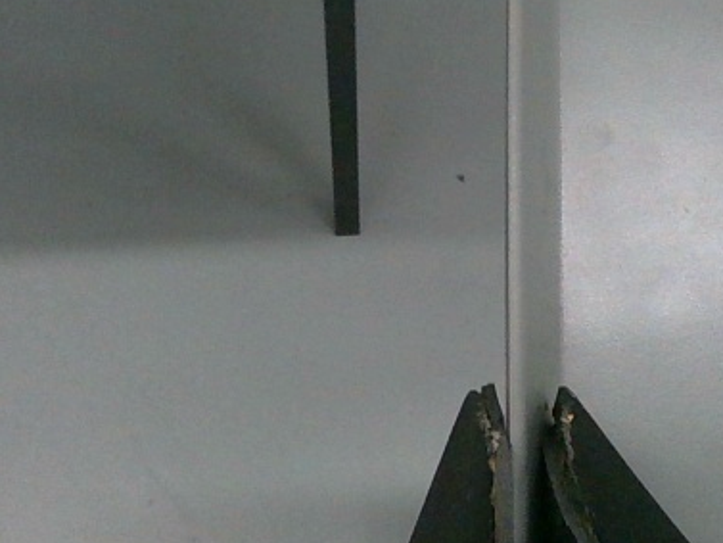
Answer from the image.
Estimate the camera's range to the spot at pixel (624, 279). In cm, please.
11.2 cm
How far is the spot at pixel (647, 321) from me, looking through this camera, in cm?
10.9 cm
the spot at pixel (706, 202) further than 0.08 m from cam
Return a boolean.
true
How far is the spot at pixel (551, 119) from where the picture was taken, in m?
0.124 m
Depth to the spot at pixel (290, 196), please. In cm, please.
111.0 cm
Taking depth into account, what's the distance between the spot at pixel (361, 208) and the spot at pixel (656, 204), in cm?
99.3 cm
